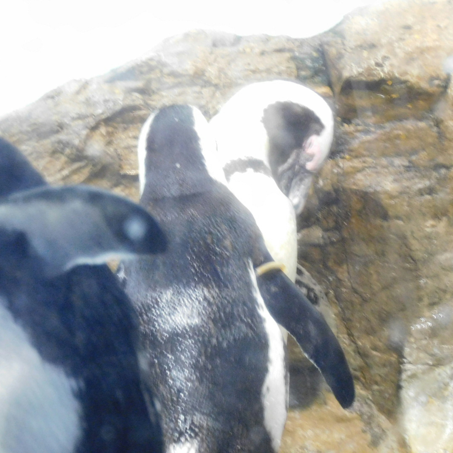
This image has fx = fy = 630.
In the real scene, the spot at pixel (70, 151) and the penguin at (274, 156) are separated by 22 centimetres, point to point.
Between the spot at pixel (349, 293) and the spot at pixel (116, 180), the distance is 28 centimetres.
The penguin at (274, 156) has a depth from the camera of 72 centimetres.
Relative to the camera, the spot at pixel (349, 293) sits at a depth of 69 centimetres.
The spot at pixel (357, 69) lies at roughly 71 centimetres from the camera.
